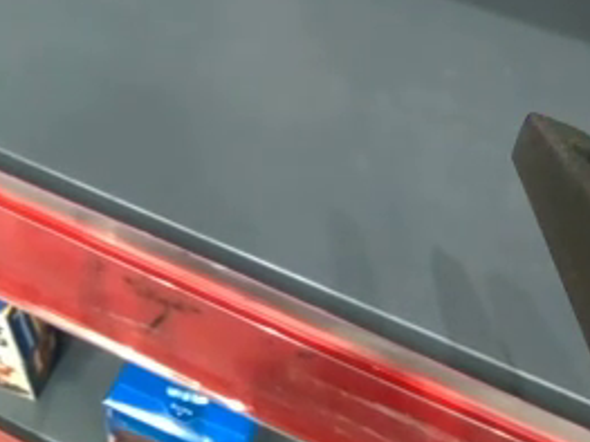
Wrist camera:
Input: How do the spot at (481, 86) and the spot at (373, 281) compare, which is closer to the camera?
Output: spot at (373, 281)
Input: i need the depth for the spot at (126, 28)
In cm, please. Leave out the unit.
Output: 27.6
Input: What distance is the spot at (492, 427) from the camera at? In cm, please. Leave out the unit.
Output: 23.4
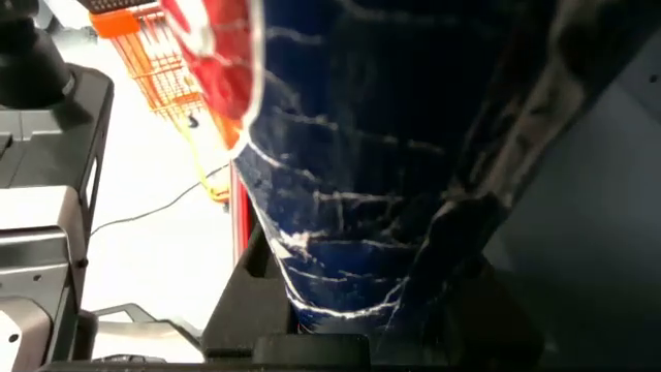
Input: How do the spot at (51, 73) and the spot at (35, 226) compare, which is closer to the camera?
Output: spot at (35, 226)
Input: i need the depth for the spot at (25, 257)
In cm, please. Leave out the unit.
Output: 33.3
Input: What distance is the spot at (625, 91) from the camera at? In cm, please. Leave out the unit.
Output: 25.1
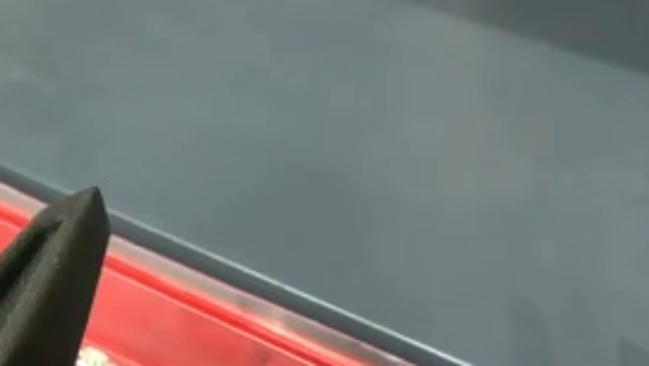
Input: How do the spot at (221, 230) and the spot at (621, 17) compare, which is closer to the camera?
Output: spot at (221, 230)
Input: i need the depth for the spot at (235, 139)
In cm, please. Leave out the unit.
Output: 28.0
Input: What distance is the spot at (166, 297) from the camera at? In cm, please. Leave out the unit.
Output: 25.8
